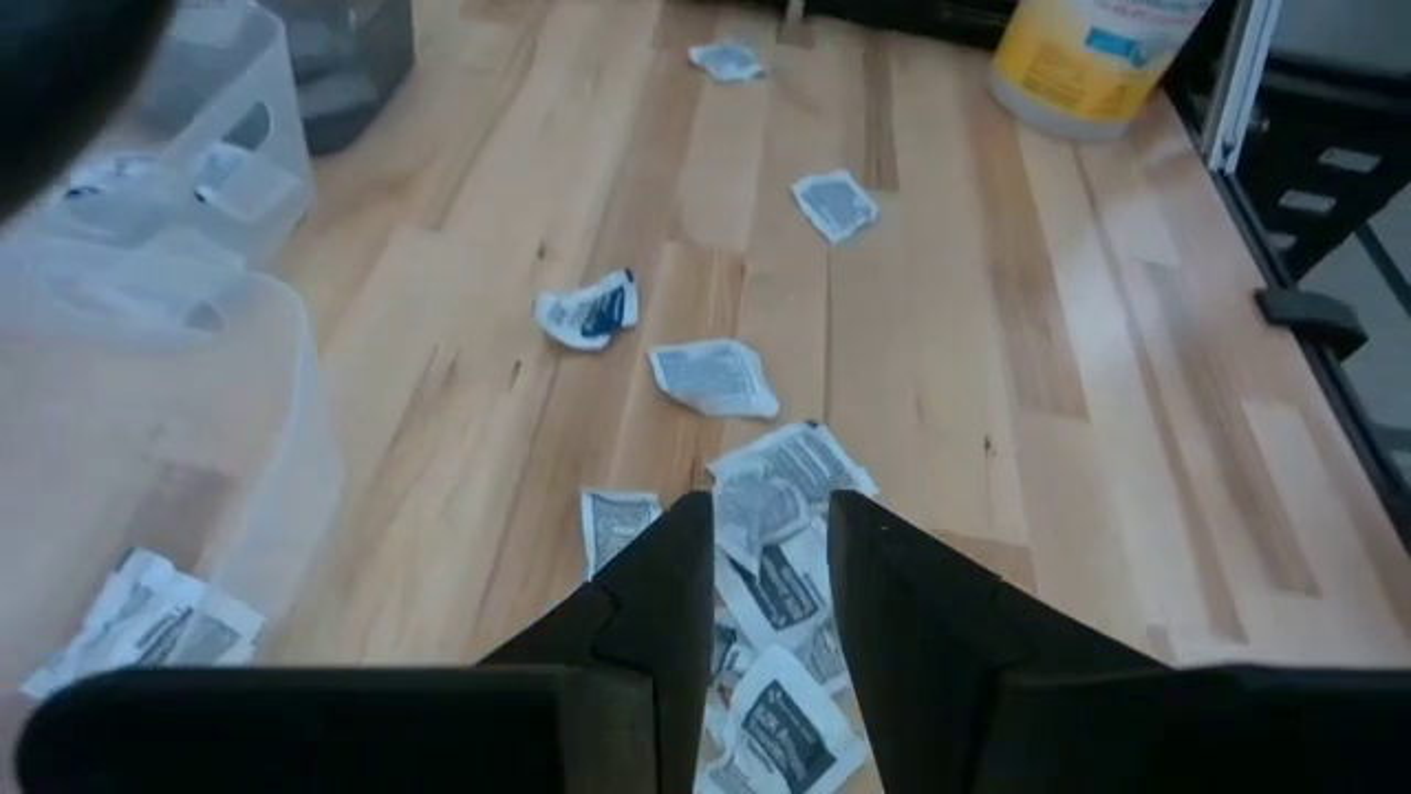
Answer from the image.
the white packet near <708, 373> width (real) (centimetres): 4.9
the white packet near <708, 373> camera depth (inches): 12.5
